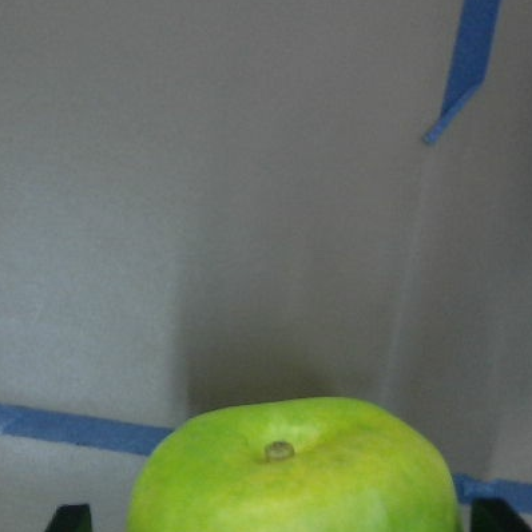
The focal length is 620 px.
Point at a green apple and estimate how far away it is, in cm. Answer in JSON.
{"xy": [304, 504], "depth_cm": 13.0}
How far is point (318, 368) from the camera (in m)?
0.184
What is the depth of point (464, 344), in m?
0.181
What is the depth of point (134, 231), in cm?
18.0
